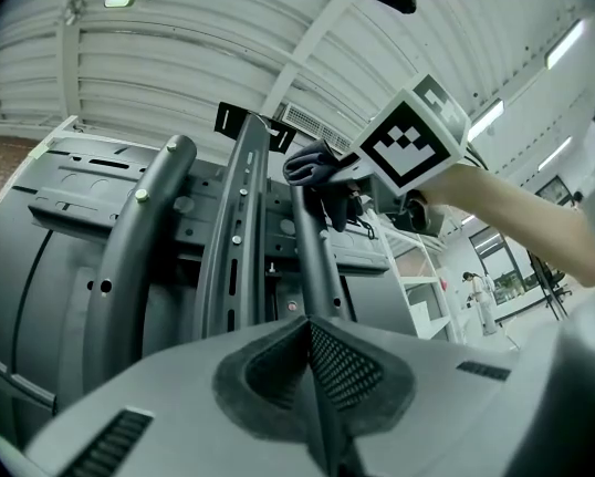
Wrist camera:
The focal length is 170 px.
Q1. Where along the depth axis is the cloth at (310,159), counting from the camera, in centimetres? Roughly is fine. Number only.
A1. 20

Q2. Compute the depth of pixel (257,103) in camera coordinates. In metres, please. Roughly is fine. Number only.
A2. 1.22

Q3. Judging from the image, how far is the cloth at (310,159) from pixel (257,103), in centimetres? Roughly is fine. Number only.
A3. 154

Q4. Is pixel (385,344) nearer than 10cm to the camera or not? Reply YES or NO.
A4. YES

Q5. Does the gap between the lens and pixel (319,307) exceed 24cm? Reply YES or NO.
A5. NO

